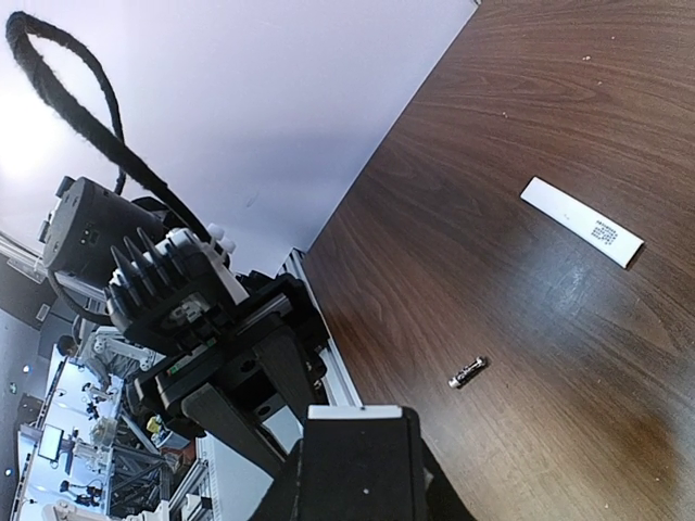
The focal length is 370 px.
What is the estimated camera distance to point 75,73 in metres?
0.50

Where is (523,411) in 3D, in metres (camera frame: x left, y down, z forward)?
(-0.147, 0.132, 0.275)

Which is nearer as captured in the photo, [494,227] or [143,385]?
[143,385]

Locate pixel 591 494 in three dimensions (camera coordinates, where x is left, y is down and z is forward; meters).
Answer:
(-0.177, 0.175, 0.194)

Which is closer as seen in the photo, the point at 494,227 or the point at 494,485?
the point at 494,485

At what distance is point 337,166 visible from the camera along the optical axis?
0.74 metres

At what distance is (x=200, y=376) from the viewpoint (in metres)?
0.15

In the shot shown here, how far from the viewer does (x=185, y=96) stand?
0.60m

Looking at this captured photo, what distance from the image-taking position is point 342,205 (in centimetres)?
71.3

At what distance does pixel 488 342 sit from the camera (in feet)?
1.11

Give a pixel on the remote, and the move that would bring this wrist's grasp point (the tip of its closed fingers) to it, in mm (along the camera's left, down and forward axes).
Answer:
(357,461), offset (1, -17, -31)

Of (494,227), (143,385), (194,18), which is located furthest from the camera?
(194,18)

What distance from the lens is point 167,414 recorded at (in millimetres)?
156

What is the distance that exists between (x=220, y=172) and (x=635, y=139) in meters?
0.68

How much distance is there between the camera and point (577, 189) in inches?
12.47

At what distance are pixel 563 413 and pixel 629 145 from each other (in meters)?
0.26

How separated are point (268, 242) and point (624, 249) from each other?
674 millimetres

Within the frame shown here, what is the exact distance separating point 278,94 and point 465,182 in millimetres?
400
